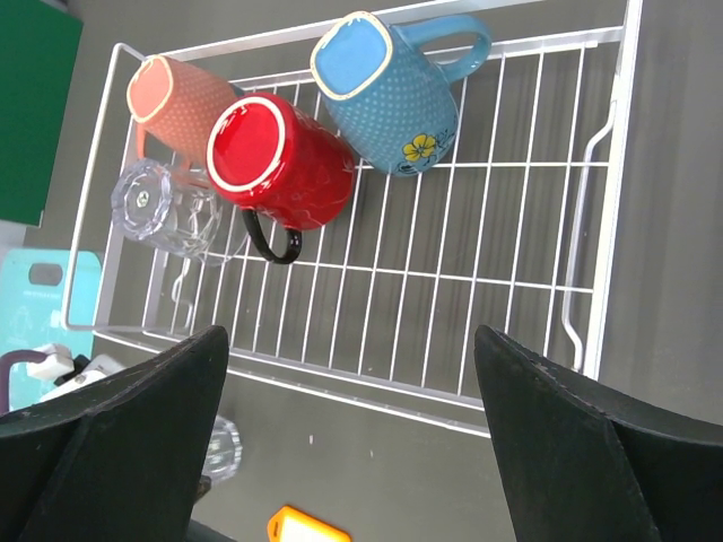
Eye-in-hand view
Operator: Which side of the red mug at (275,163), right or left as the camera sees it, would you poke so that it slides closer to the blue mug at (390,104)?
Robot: left
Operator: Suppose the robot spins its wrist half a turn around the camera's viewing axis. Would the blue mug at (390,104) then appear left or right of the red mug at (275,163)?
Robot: left
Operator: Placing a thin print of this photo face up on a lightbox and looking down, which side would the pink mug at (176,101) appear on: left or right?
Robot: left
